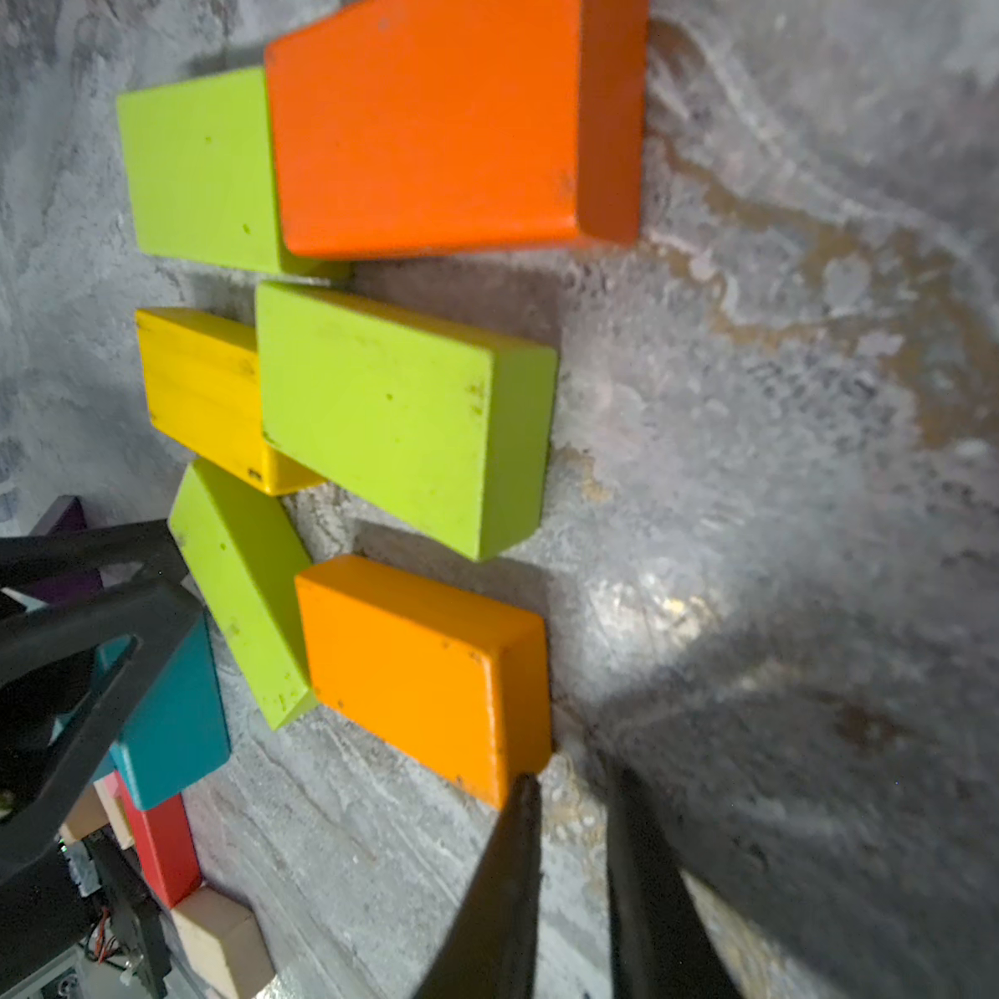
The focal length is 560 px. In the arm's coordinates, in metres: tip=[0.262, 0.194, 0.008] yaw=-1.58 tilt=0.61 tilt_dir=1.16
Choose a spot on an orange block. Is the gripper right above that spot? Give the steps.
Orange block: at (426, 674)
Where the gripper would land: (596, 791)
Offset right in the picture ≈ -0.025 m
Offset up in the picture ≈ 0.021 m
Picture right, in the arm's axes = (cos(yaw), sin(yaw)) = (cos(-1.58), sin(-1.58)) = (-0.009, -1.000)
Picture up, in the arm's axes = (-sin(yaw), cos(yaw)) = (1.000, -0.009)
Move = offset right × picture right + offset up × picture up = -0.025 × (-0.009, -1.000) + 0.021 × (1.000, -0.009) = (0.021, 0.025) m
New position = tip + move = (0.262, 0.194) + (0.021, 0.025) = (0.283, 0.219) m
Length of the move = √(0.021² + 0.025²) = 0.033 m
Lined up (within 0.02 m)? 0.033 ≥ 0.02, so no
